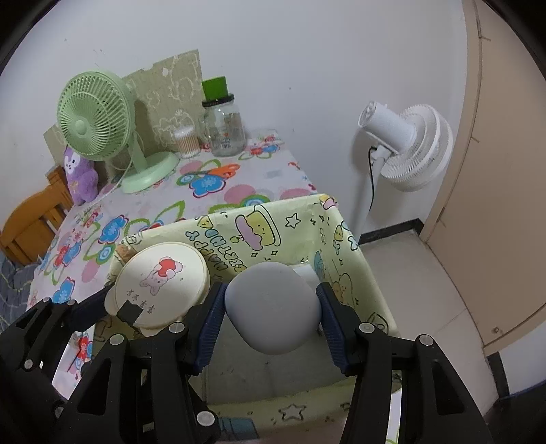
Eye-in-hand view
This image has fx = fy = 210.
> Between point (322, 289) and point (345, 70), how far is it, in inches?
~25.6 in
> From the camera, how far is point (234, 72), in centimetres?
~42.7 cm
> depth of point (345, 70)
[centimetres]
~45.7 cm
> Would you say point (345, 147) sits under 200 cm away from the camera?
yes
